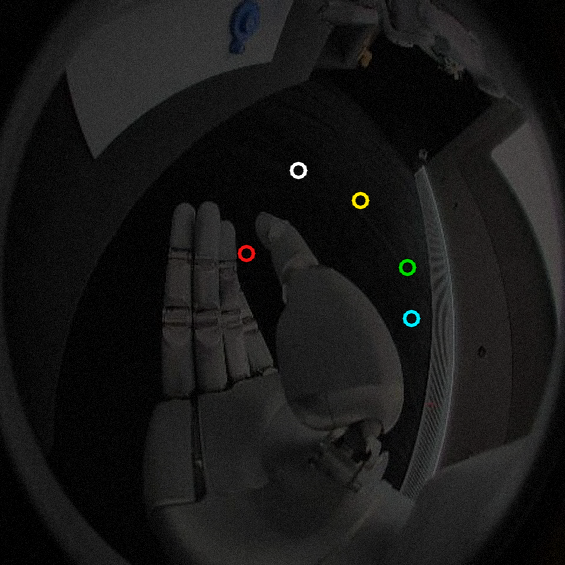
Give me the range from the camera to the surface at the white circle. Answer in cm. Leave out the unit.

83.0

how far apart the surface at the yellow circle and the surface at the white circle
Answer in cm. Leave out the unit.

50.6

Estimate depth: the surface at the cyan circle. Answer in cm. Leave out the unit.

95.0

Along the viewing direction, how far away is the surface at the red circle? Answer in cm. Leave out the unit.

60.5

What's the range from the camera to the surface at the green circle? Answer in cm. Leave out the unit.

107.5

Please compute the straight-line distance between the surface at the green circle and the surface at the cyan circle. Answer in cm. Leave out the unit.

35.1

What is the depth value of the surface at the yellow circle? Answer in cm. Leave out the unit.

99.4

